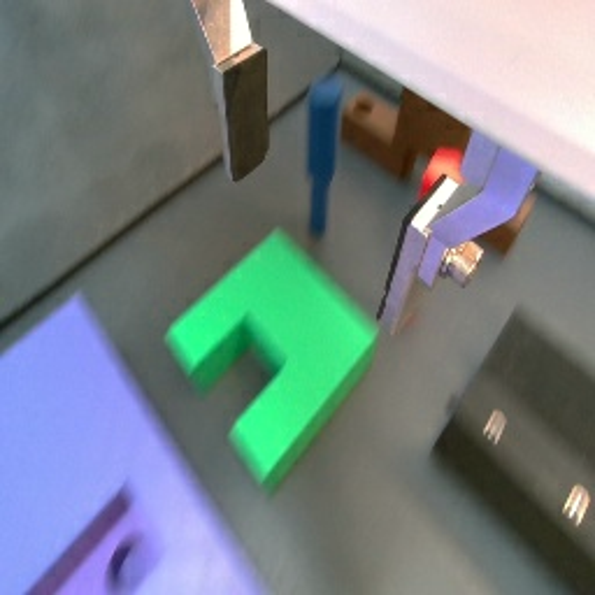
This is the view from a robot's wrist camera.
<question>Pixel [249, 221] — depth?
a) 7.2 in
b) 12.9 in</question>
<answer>b)</answer>
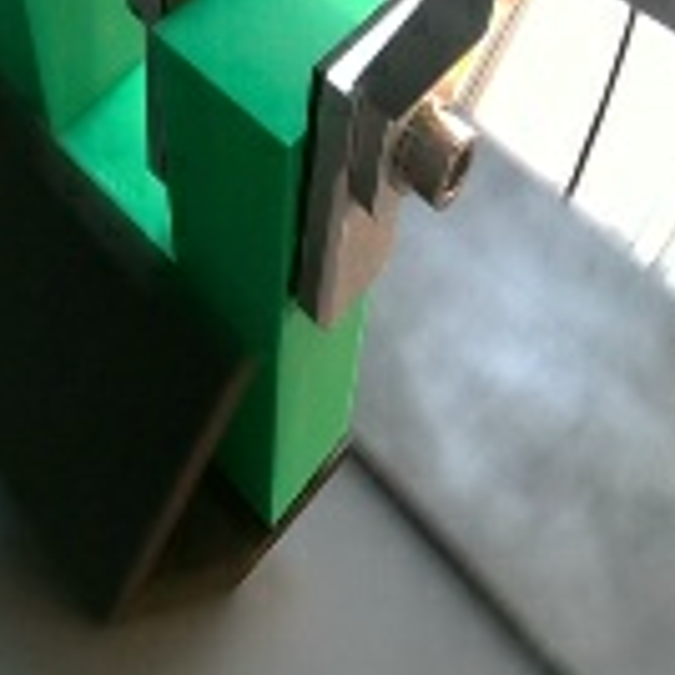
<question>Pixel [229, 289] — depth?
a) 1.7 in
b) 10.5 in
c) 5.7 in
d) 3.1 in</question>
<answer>c)</answer>
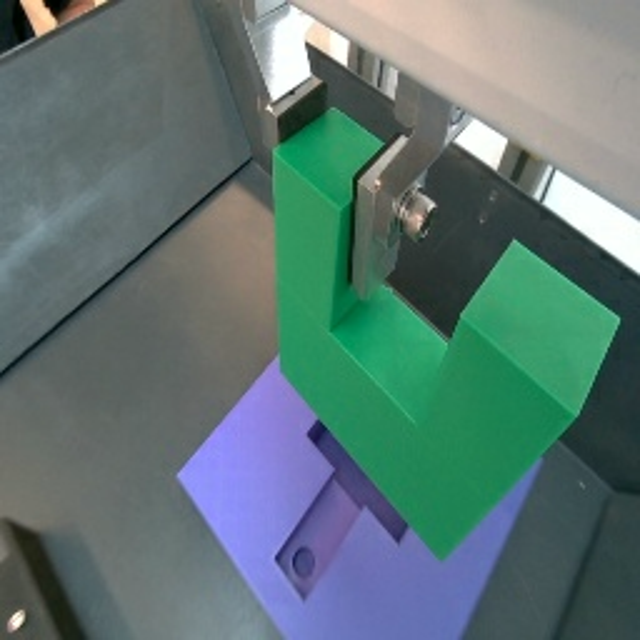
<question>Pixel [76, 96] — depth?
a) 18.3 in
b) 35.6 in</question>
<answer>a)</answer>
